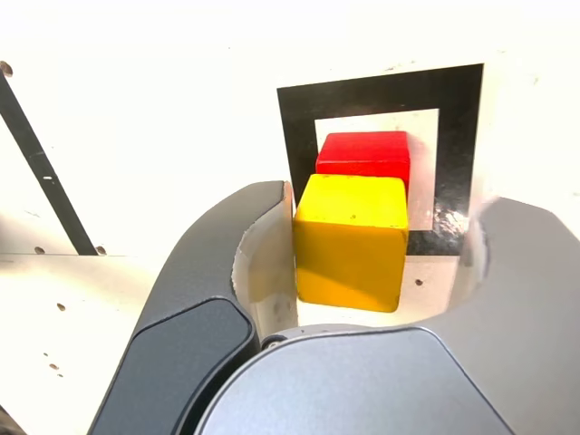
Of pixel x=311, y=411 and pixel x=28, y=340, pixel x=28, y=340 is lower.
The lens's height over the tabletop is 19cm.
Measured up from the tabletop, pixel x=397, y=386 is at 15cm.
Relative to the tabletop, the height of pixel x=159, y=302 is 14cm.
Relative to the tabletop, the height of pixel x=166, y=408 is 16cm.
